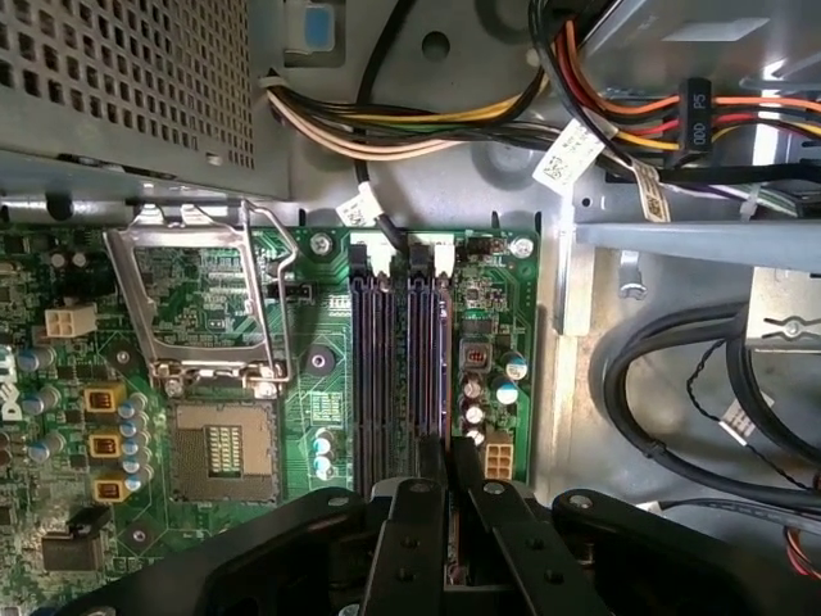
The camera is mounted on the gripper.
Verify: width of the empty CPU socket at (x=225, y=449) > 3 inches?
No.

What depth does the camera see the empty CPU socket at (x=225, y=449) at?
Approximately 7.8 inches.

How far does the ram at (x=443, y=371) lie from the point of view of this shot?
Approximately 7.2 inches.

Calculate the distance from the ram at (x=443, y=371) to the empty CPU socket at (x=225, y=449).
Approximately 3.6 inches.

